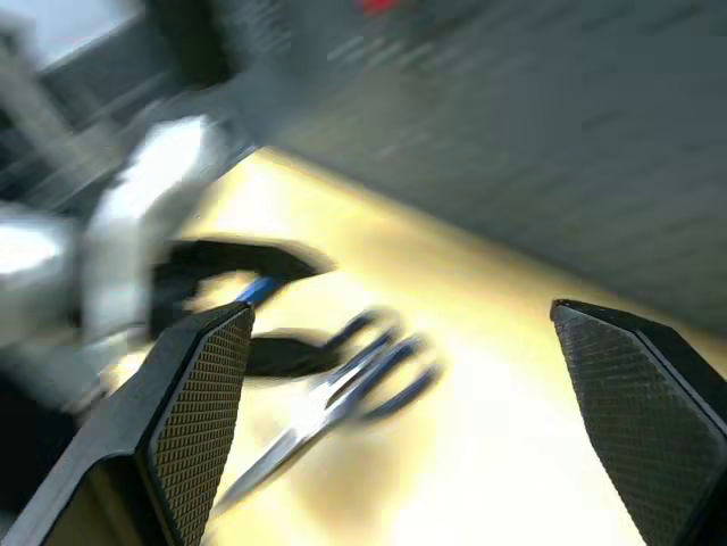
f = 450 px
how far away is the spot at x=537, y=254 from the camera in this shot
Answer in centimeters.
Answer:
Roughly 31.4 cm from the viewpoint.
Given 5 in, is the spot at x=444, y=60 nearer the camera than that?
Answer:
No
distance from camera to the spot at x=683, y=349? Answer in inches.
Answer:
I'd estimate 2.8 in.
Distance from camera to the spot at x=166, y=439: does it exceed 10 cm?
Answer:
No
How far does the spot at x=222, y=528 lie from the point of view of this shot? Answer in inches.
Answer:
Looks like 11.0 in.
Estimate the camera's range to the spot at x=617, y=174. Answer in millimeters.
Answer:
It's about 225 mm away.
